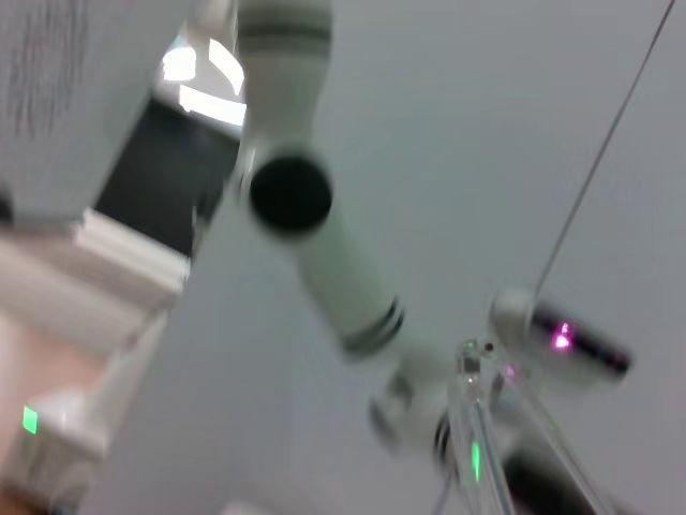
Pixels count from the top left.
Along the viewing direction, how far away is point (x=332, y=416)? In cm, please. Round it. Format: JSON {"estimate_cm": 79}
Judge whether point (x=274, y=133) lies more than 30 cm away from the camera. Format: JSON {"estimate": true}
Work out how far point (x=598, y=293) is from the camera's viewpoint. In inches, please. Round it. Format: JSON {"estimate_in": 31}
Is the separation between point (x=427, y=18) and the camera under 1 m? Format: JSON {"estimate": true}
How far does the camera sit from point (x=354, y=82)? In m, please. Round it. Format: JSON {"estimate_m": 0.81}
